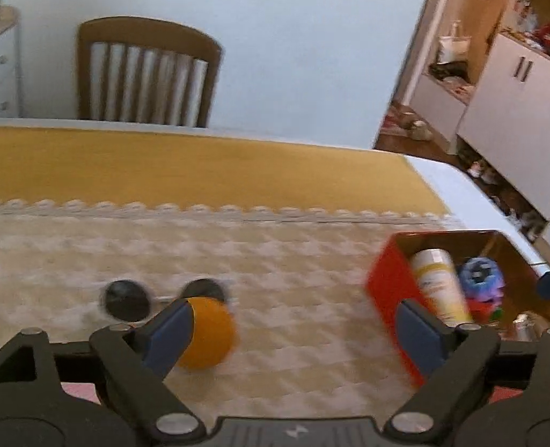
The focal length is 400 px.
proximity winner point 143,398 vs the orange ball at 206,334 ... Point 143,398.
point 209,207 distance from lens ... 444 millimetres.
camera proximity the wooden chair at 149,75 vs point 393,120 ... The wooden chair at 149,75.
